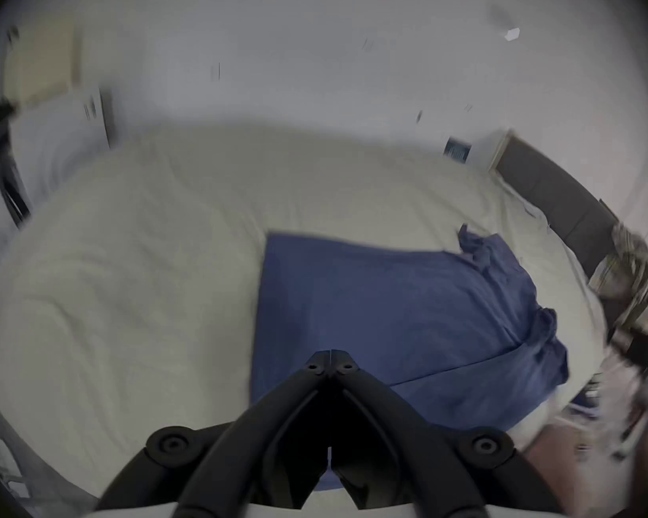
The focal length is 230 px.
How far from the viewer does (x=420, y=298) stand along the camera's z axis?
341 millimetres

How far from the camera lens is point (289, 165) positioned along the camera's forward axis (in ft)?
1.834

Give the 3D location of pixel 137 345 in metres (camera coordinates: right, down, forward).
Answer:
(-0.230, 0.108, 0.204)

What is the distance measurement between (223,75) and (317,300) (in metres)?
1.031

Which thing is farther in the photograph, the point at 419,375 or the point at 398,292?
the point at 398,292

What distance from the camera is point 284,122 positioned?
90.2 cm

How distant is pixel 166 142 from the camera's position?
22.94 inches

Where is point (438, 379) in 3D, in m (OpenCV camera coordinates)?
(0.155, 0.165, 0.255)

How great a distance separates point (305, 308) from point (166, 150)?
65.8 centimetres

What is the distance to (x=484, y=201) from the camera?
2.215 ft

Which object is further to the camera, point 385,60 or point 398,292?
point 385,60

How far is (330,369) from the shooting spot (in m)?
0.090

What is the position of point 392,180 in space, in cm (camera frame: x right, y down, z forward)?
(19.8, -22.7, 60.9)

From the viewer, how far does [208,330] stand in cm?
24.4

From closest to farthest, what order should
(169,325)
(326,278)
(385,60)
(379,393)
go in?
1. (379,393)
2. (169,325)
3. (326,278)
4. (385,60)

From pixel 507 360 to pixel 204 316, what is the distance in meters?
0.491

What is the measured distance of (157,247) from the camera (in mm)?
300

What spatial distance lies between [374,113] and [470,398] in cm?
109.3

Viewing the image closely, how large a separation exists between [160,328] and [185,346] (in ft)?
0.147

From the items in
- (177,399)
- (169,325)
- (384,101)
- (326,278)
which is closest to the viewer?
(177,399)

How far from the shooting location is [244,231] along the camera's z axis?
35.9 centimetres

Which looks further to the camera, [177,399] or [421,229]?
[421,229]

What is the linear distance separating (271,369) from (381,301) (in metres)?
0.182
